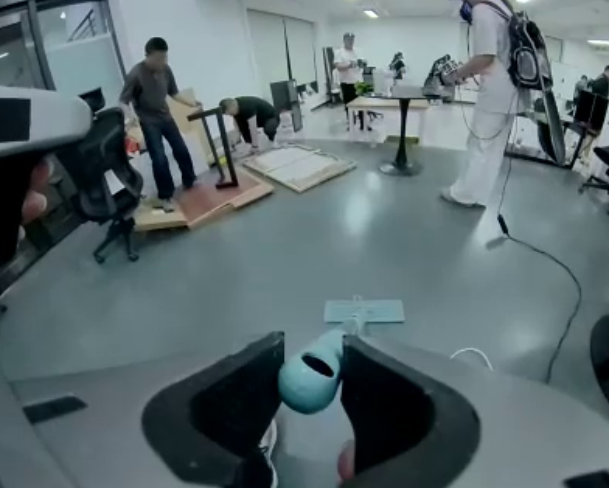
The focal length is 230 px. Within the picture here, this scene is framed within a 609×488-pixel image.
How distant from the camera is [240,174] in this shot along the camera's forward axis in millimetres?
2167

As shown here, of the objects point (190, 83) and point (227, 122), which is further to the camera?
point (227, 122)

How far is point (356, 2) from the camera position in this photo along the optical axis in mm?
3129

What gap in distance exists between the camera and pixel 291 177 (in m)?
2.00

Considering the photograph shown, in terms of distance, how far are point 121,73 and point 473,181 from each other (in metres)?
3.55

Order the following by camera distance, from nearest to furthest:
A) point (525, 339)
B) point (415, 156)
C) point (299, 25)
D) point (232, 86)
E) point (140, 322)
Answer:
point (525, 339), point (140, 322), point (415, 156), point (232, 86), point (299, 25)

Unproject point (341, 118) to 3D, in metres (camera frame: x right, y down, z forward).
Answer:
(0.668, -2.343, 3.983)

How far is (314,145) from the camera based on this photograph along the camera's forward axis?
274.7 cm

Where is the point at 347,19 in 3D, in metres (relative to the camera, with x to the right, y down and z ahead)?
(0.877, -4.966, 3.807)

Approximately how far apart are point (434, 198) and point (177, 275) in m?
1.76

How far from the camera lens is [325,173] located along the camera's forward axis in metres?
1.96

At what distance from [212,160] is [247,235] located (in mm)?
1639

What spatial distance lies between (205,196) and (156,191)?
26.63 inches

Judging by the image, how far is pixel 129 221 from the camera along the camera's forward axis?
1.50 m

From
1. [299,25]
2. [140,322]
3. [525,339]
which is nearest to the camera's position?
[525,339]

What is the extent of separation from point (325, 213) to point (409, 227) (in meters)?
0.55

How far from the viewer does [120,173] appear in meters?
1.27

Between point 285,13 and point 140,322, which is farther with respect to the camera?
point 285,13

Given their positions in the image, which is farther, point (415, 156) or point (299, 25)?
point (299, 25)

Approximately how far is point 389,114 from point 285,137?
1940 mm

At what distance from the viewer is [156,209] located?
1.79 meters

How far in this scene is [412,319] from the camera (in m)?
0.90

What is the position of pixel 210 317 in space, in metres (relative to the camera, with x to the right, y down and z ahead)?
(-0.436, 0.346, 1.049)
